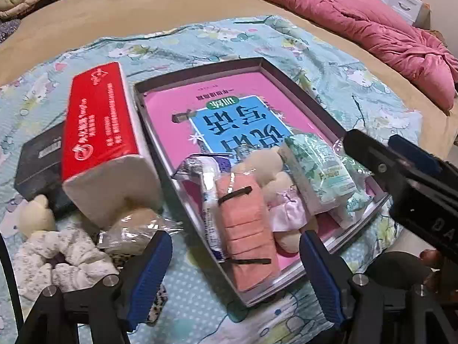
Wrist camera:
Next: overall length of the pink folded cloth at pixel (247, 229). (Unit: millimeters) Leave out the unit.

91

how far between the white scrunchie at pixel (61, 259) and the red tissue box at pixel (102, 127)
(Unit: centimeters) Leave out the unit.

12

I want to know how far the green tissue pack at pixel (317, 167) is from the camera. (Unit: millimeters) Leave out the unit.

194

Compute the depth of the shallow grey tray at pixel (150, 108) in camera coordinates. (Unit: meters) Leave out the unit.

0.29

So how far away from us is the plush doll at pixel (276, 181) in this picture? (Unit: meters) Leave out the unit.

0.21

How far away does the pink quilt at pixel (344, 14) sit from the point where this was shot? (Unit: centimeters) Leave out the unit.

57

